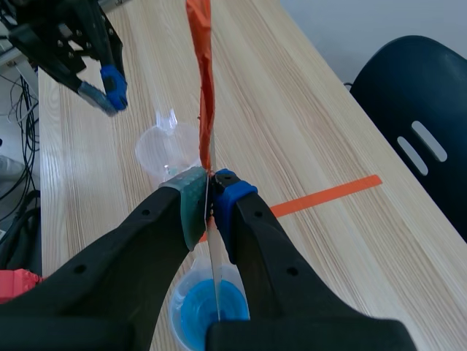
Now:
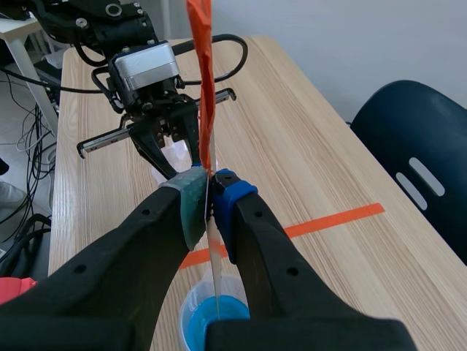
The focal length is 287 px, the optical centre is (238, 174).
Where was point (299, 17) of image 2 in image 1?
out of view
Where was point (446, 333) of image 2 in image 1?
[436, 305]
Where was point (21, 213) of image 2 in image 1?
[22, 186]
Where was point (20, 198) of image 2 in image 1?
[19, 170]
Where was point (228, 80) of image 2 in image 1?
[217, 41]
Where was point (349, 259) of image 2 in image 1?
[344, 235]
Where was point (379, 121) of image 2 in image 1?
[382, 82]
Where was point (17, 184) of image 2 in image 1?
[14, 156]
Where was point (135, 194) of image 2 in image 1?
[124, 173]
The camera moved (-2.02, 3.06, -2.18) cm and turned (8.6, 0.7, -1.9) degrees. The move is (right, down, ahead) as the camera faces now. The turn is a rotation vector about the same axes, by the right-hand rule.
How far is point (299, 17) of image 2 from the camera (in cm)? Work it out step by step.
In image 1: out of view, so can't triangulate
Depth by eye ≈ 98.5 cm
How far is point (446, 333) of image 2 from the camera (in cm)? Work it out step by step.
In image 1: (436, 305)
Lens distortion: small
Corrected for the turn = (436, 305) rotated by (-8.6, -0.7, 1.9) degrees = (442, 367)
Parallax in y = 367 - 333 = 34 px
Pixels from centre = 367 - 174 = 193 px
Depth = (focal length · move down - pixels from centre · move ahead) / parallax = (287 · 3.06 - 193 · (-2.18)) / 34 = (878.22 - (-420.74)) / 34 = 1298.96 / 34 = 38.2 cm
